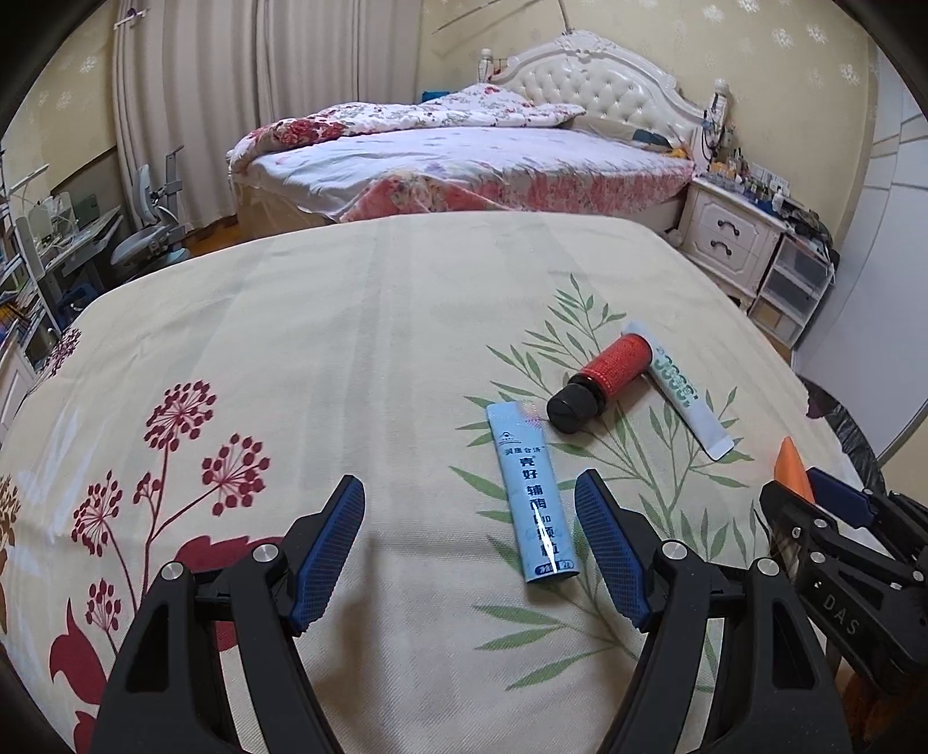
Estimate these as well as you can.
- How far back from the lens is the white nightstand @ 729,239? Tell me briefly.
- 128.1 centimeters, roughly.
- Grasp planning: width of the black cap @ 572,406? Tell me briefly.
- 2.3 centimeters
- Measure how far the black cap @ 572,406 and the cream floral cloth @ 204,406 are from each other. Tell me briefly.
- Somewhere around 19.7 centimeters.
